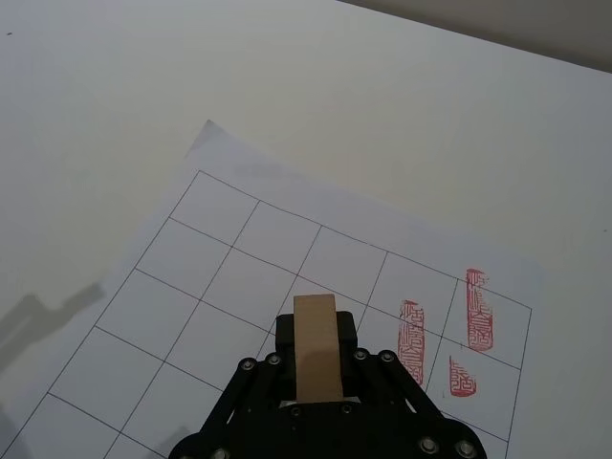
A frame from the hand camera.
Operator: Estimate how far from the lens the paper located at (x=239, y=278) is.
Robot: 20.3 cm
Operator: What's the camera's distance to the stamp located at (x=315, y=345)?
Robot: 15.1 cm
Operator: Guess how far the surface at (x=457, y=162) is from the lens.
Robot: 22.0 cm
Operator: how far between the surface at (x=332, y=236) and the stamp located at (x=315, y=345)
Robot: 7.2 cm
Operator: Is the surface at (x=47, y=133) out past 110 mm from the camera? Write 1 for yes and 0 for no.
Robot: 1
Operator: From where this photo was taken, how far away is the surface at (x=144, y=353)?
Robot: 18.9 cm
